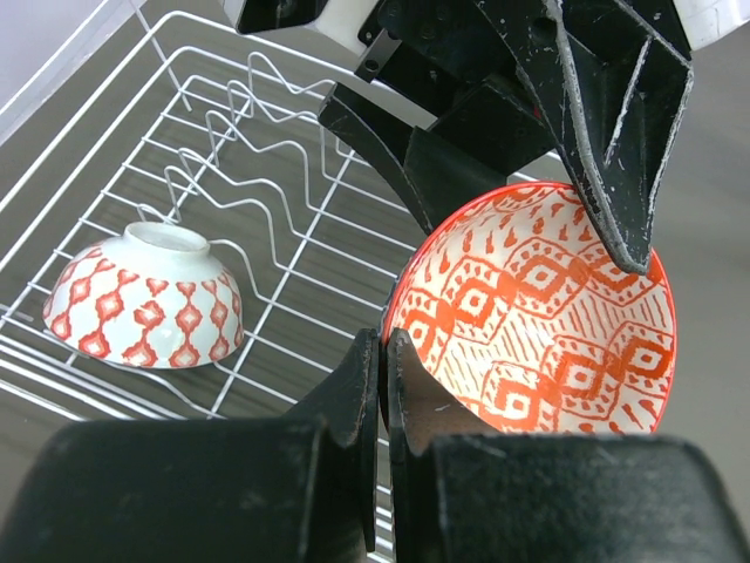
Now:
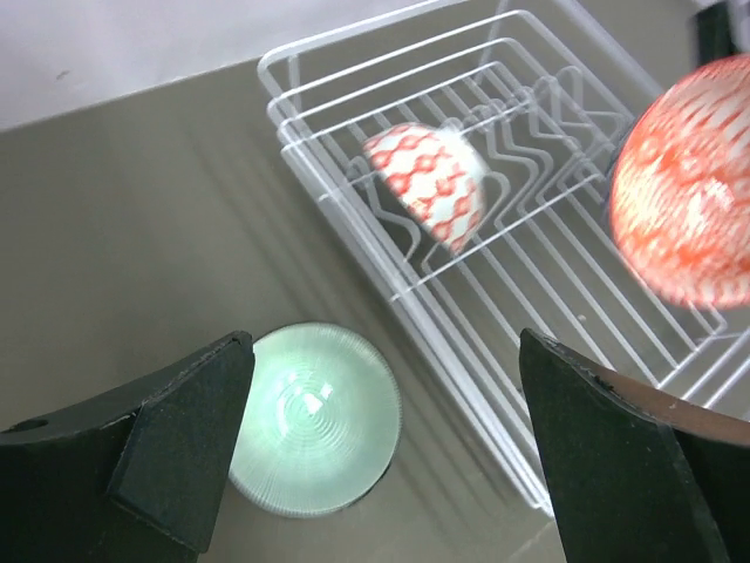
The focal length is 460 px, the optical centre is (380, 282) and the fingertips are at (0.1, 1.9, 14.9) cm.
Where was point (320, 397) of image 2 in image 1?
out of view
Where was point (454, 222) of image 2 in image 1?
[192, 338]
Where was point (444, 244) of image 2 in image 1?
[201, 365]
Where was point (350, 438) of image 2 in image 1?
out of view
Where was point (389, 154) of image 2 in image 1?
[65, 317]
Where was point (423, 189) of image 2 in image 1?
[125, 336]
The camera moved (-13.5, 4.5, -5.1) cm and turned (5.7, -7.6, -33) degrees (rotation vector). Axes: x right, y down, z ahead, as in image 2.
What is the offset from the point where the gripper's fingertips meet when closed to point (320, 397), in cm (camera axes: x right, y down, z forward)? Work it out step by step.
Same point in image 1: out of view, so can't triangulate
Depth: about 30.7 cm
Right of the camera = (x - centre x) * depth / focal length = (320 - 380) * 30.7 / 460 = -4.0 cm
Down from the camera = (y - centre y) * depth / focal length = (397 - 282) * 30.7 / 460 = 7.7 cm
From the fingertips = (right, down, depth) - fingertips = (-4.0, 7.7, 30.7) - (0.1, 1.9, 14.9) = (-4.1, 5.8, 15.8) cm
Is that point where the fingertips would close? no
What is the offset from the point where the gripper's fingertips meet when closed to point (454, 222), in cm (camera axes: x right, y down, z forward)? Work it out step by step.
Same point in image 1: (192, 338)
Lens distortion: small
Corrected for the turn = (192, 338) rotated by (-5.7, 7.6, 33) degrees = (244, 288)
Disparity in x = 244 - 454 = -210 px
Pixels from centre = 244 - 380 = -136 px
Depth = (focal length * move right - pixels from centre * move ahead) / disparity = (460 * (-13.5) - (-136) * (-5.1)) / (-210) = (-6210 - 693.6) / (-210) = -6903.6 / (-210) = 32.9 cm
Right of the camera = (x - centre x) * depth / focal length = (454 - 380) * 32.9 / 460 = 5.3 cm
Down from the camera = (y - centre y) * depth / focal length = (222 - 282) * 32.9 / 460 = -4.3 cm
From the fingertips = (right, down, depth) - fingertips = (5.3, -4.3, 32.9) - (0.1, 1.9, 14.9) = (5.2, -6.2, 18.0) cm
Is that point where the fingertips would close? no
